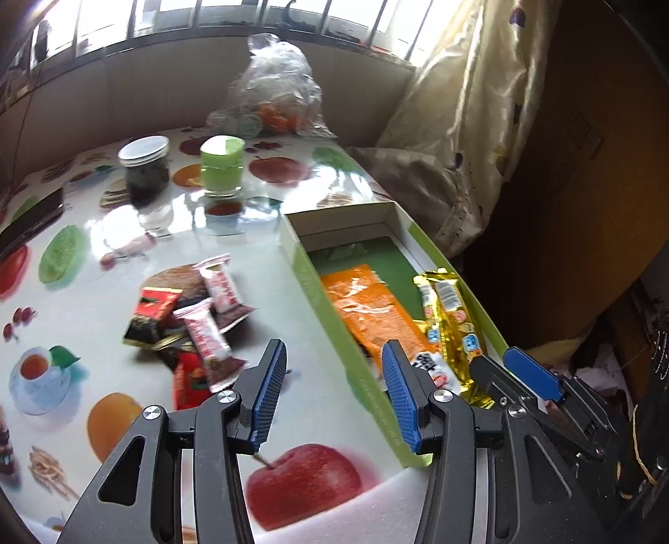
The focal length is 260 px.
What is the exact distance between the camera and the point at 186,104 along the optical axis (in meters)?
0.39

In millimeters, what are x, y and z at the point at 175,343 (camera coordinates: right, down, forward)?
(-114, 51, 157)

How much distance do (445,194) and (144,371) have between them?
0.68 metres

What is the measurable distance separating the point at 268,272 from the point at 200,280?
6.5cm

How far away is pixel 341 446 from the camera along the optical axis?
15.8 cm

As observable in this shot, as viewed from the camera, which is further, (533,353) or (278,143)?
(533,353)

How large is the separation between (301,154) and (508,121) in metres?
0.50

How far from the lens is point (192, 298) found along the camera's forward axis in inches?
7.86

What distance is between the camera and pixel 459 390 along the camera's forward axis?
0.17m

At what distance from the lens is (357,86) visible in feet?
1.77

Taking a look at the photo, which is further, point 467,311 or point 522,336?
point 522,336

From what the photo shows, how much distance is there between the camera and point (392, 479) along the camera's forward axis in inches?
5.56

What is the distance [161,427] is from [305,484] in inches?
5.14

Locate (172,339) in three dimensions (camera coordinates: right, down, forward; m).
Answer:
(-0.119, 0.049, 0.159)

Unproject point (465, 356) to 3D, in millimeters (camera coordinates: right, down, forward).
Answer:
(108, 69, 188)

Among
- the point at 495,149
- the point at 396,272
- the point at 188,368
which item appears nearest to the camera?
the point at 188,368

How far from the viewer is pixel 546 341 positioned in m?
0.66

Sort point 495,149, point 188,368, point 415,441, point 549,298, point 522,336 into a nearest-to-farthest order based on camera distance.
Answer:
point 415,441 < point 188,368 < point 495,149 < point 549,298 < point 522,336

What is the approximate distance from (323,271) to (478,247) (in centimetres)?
77.7

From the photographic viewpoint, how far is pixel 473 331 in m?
0.19

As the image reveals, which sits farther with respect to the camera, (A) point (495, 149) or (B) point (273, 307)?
(A) point (495, 149)

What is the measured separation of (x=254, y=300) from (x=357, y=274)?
0.329 feet

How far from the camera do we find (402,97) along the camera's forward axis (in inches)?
23.84
